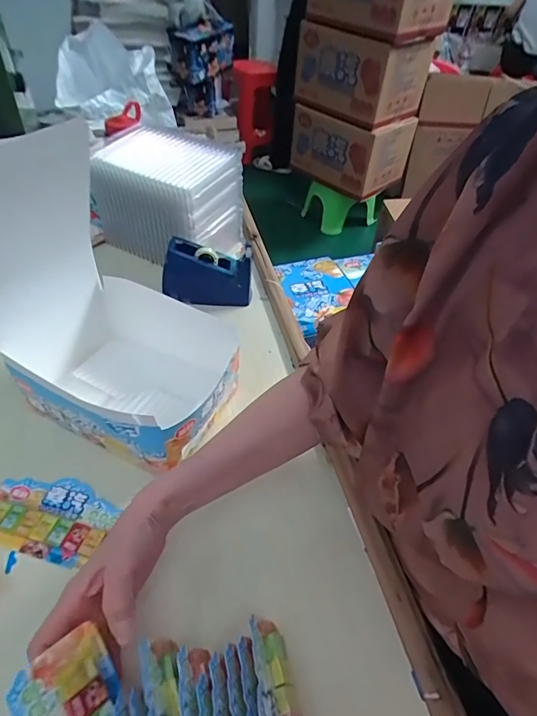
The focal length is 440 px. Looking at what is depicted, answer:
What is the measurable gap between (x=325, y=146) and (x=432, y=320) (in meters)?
1.734

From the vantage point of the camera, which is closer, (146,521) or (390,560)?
(146,521)

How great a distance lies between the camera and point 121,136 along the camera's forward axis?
0.675 meters

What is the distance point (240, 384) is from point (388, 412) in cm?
27.5

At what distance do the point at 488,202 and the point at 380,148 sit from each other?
5.530 ft

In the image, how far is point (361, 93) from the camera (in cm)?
154.4

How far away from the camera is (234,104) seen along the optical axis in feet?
7.015

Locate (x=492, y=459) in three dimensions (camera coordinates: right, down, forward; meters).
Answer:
(0.109, 0.050, 0.212)

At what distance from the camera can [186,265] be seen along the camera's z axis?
0.642 meters

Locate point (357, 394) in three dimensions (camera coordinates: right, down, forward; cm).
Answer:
(7.4, 3.0, 35.9)

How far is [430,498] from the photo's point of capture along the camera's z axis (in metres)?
0.266

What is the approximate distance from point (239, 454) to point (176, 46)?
181.3 centimetres

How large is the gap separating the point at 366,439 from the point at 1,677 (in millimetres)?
355

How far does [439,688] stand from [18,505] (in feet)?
1.373

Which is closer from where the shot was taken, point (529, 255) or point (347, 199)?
point (529, 255)

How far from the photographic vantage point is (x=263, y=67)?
2250 mm

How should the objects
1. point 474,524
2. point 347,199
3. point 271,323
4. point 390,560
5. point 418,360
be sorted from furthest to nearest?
point 347,199, point 271,323, point 390,560, point 418,360, point 474,524

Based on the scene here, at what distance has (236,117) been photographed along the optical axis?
206.3 centimetres

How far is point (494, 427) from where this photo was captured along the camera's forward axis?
0.706ft

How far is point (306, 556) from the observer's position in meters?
0.485

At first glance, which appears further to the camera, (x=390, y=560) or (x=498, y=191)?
(x=390, y=560)

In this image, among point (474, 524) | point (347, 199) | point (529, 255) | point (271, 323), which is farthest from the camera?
point (347, 199)

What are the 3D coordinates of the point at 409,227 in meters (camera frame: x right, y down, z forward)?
(0.084, -0.077, 0.257)
